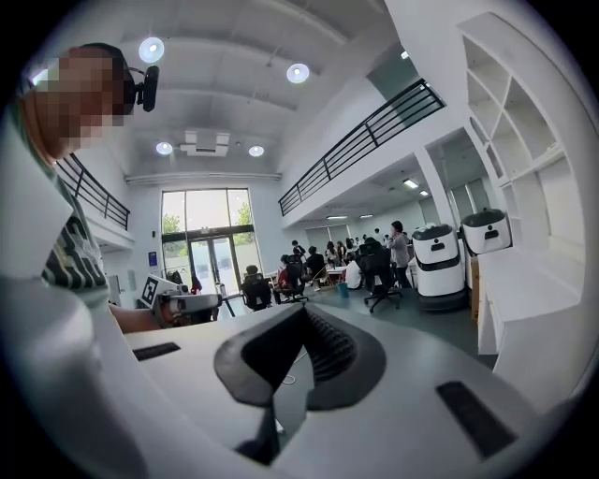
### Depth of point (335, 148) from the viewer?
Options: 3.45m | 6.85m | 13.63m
3.45m

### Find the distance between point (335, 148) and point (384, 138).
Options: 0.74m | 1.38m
1.38m

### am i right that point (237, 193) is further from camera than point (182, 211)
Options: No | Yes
Yes

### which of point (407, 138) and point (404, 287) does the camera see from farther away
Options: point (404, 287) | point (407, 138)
point (404, 287)

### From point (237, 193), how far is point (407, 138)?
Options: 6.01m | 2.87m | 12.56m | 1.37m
6.01m

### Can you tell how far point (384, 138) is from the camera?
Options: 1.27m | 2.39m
2.39m

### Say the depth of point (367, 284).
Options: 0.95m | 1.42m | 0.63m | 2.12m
2.12m

